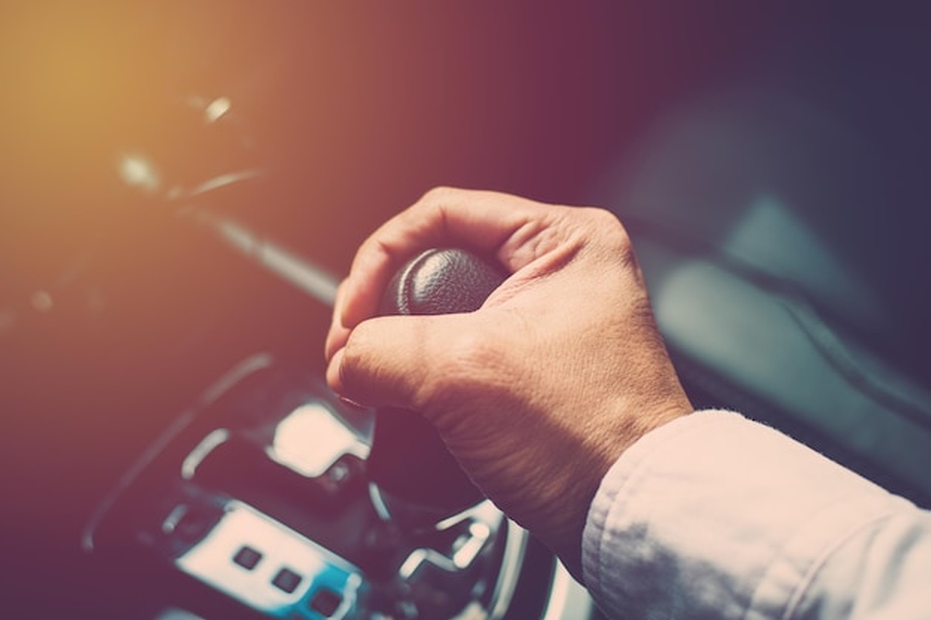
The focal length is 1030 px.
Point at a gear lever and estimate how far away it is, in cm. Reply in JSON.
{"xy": [406, 431], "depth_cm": 35.6}
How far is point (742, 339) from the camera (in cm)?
47.5
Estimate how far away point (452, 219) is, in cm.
38.8
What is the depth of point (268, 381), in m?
0.441
